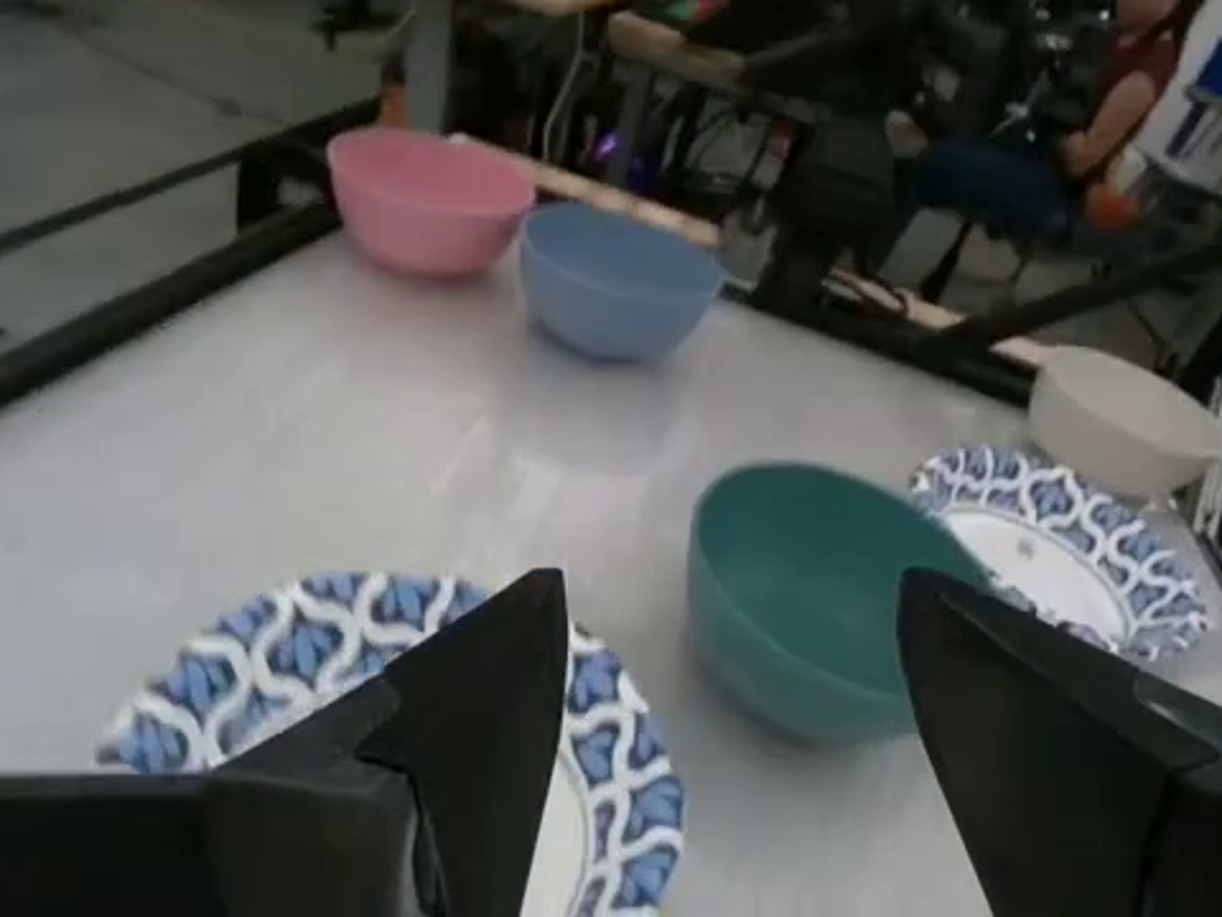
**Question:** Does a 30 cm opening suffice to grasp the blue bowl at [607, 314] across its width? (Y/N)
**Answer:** Y

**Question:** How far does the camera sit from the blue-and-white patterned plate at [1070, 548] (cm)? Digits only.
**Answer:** 59.6

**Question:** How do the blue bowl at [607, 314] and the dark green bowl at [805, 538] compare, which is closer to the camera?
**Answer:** dark green bowl

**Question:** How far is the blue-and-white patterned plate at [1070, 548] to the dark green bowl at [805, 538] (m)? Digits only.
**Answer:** 0.261

